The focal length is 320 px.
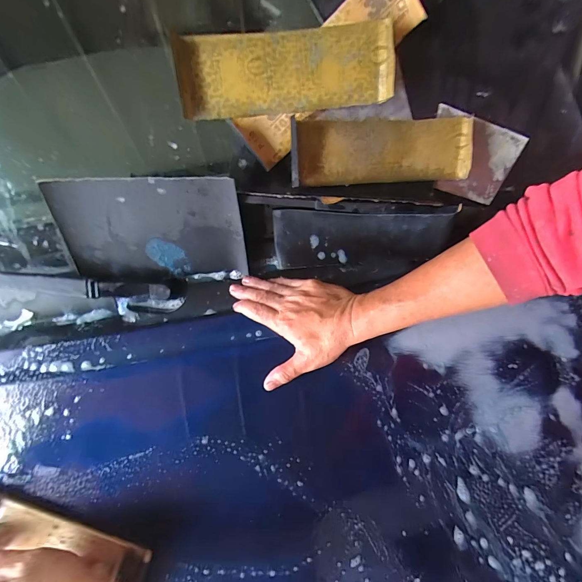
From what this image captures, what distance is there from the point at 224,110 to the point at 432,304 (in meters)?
0.35

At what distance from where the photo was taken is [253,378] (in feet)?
1.36

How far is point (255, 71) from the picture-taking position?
16.11 inches

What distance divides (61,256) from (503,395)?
2.127 ft

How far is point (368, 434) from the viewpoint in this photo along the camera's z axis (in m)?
0.40

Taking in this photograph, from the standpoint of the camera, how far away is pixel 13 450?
42.2 centimetres

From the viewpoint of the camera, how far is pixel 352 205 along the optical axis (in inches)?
16.79

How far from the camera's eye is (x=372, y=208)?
0.43 metres

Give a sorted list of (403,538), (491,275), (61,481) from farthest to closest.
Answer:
(61,481) > (403,538) > (491,275)

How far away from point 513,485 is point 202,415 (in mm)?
415

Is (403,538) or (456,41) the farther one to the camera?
(456,41)

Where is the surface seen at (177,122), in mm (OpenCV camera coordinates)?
(-141, -211, 429)

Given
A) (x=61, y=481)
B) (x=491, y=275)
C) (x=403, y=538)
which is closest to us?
(x=491, y=275)

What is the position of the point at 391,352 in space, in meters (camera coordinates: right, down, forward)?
(0.136, 0.083, 0.413)

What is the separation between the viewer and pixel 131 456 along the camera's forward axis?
0.41 m

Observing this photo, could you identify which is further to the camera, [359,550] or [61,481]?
[61,481]

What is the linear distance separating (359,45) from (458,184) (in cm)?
22.2

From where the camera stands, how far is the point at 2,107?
441 millimetres

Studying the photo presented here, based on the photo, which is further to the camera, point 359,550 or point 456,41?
point 456,41

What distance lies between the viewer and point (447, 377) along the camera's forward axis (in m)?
0.41

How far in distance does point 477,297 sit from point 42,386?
54.4 centimetres

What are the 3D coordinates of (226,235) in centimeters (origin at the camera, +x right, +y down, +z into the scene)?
(-8.6, -7.3, 44.7)

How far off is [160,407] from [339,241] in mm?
328
